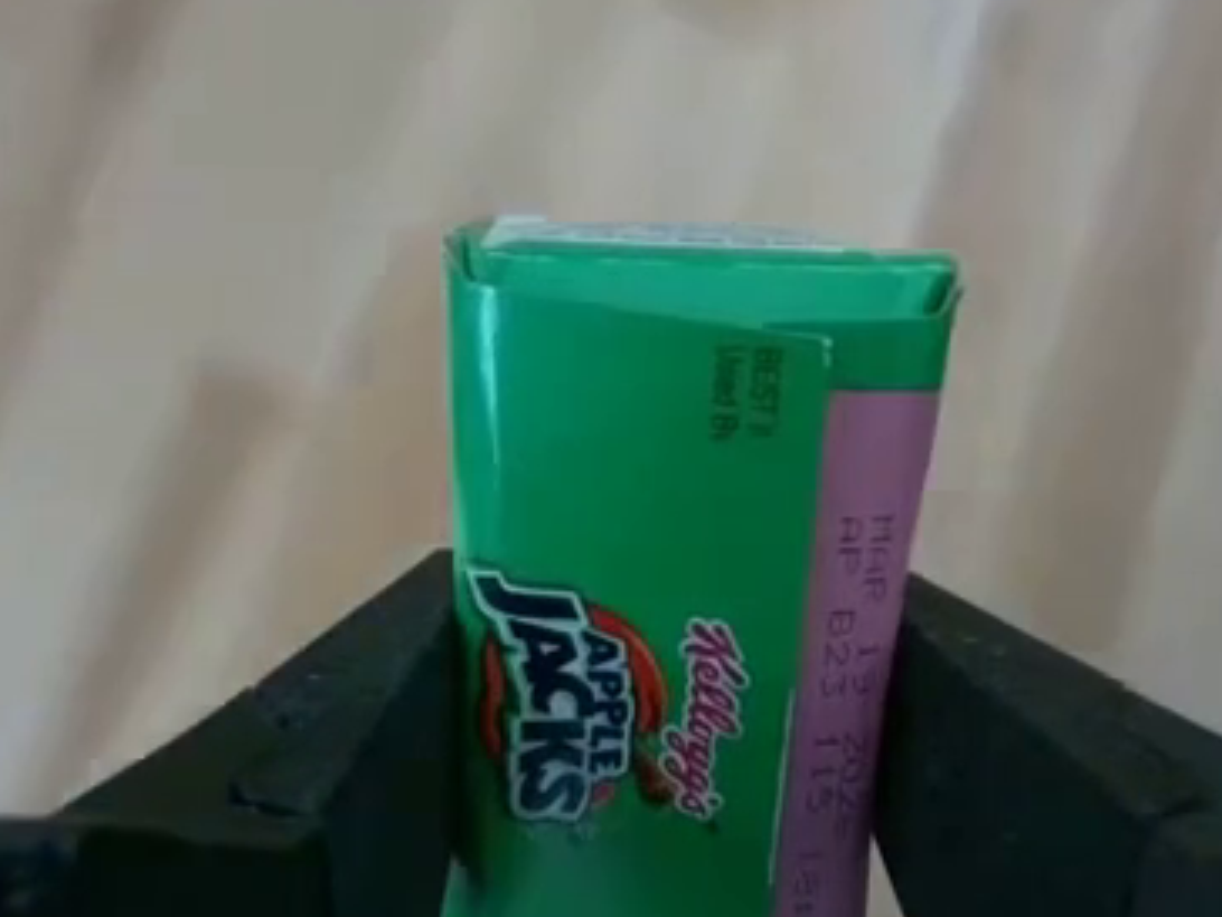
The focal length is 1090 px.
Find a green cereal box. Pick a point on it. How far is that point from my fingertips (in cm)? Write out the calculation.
Where the fingertips would meet: pixel (657, 597), depth ≈ 11.0 cm
Green cereal box: pixel (669, 646), depth ≈ 8.4 cm
Forward = object depth − fingertip depth = 8.4 − 11.0 = -2.6 cm
Right of the fingertips ≈ -0.1 cm
Down from the fingertips ≈ 0.0 cm
Straight-line distance = √(forward² + right² + down²) = √((-2.6)² + (-0.1)² + 0.0²) = 2.6 cm
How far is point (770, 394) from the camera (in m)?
0.080
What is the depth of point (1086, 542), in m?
0.281
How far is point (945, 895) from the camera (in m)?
0.081
